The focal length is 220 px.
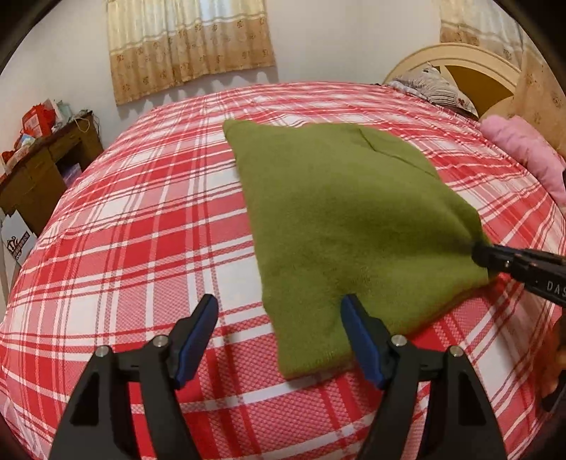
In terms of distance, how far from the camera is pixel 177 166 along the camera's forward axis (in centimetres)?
31.0

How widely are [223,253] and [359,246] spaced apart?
0.354 feet

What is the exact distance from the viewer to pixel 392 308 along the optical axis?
0.390ft

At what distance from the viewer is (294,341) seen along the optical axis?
0.113 meters

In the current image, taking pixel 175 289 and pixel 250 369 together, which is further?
pixel 175 289

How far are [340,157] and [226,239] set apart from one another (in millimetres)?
118

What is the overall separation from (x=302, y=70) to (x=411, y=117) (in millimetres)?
1663

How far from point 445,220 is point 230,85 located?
6.879ft

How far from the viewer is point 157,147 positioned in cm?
39.7

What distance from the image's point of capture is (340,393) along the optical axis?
0.100 metres

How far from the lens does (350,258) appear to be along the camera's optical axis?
5.09 inches

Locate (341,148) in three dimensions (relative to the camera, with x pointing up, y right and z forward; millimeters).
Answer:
(81, 58, 173)

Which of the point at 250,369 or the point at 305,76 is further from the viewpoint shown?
the point at 305,76

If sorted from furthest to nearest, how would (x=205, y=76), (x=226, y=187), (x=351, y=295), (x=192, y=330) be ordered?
1. (x=205, y=76)
2. (x=226, y=187)
3. (x=351, y=295)
4. (x=192, y=330)

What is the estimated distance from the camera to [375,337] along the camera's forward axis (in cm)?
7.7

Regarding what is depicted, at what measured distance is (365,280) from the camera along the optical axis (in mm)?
127

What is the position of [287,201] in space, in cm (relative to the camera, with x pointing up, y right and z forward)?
(2.7, 0.8, 14.5)

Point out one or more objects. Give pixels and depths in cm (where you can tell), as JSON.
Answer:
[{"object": "pink pillow", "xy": [524, 149]}, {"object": "red plaid bed", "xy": [142, 219], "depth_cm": 22.1}, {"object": "striped pillow", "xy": [435, 88]}, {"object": "cream headboard", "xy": [471, 60]}, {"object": "wooden desk", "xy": [39, 170]}, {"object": "folded green knit sweater", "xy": [340, 219], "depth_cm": 13.3}]
